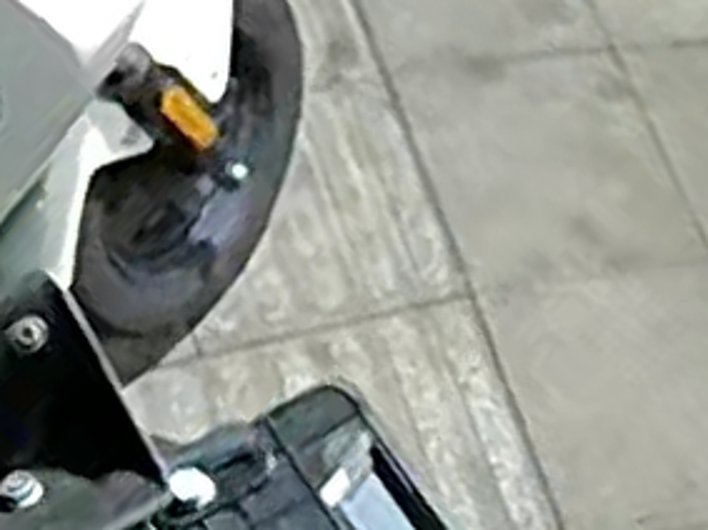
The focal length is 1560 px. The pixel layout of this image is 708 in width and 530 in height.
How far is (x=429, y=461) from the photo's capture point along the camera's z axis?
1.57m

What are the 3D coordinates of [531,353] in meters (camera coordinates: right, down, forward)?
(0.182, 0.093, 1.656)

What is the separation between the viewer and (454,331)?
165.4cm

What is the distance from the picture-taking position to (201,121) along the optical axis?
1.35 meters

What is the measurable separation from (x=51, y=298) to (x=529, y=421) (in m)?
1.20

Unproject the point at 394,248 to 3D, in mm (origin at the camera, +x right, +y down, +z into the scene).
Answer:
(41, -17, 1676)

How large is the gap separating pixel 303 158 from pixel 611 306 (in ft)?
1.20

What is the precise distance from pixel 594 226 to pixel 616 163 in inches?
3.16

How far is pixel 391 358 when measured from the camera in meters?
1.62

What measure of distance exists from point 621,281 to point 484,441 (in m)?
0.26

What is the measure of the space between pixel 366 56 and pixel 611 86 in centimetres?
28.0

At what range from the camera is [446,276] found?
65.98 inches

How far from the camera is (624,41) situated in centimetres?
188.9

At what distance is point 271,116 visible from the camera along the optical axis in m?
1.54

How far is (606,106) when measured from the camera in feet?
5.94

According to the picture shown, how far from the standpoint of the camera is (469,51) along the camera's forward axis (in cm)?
188.9

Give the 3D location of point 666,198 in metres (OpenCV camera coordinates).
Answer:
(0.338, -0.071, 1.767)
